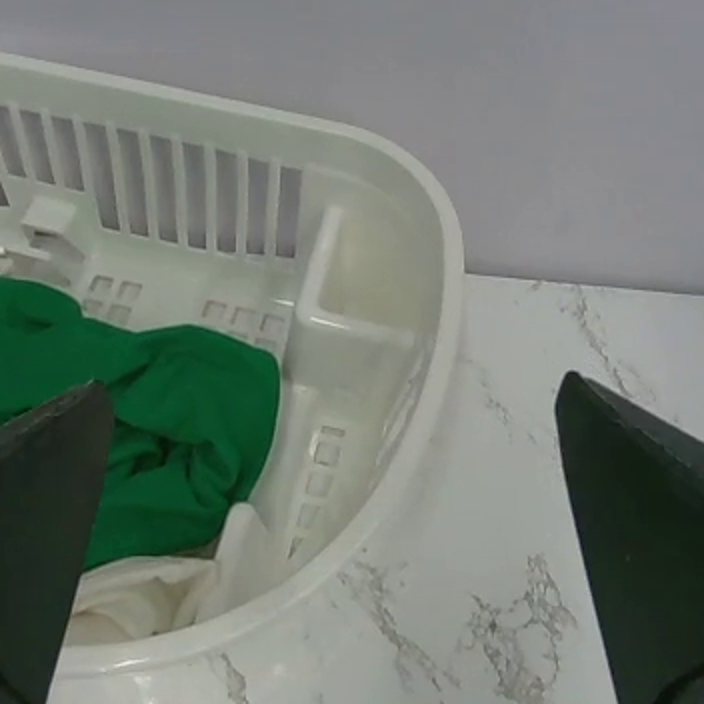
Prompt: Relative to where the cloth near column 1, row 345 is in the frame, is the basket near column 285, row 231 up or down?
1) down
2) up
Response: 2

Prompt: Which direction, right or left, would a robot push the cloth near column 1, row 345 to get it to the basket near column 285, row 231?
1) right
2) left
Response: 1

